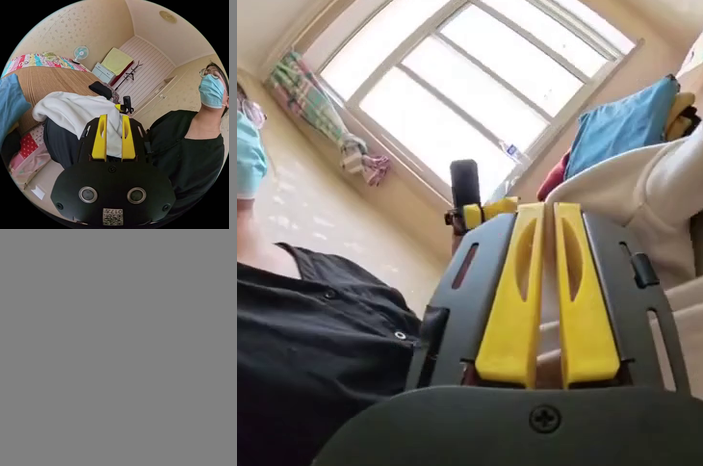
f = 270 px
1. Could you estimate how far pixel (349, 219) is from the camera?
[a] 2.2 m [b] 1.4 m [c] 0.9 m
[b] 1.4 m
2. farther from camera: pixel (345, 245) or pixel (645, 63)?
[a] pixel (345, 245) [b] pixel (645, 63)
[b] pixel (645, 63)
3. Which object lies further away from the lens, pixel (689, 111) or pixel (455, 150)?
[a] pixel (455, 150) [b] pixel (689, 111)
[a] pixel (455, 150)
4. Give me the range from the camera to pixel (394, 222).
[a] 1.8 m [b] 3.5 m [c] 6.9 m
[a] 1.8 m
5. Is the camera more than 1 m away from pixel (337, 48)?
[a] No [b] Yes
[b] Yes
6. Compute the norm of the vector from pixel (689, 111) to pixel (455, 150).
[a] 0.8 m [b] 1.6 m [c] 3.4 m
[b] 1.6 m
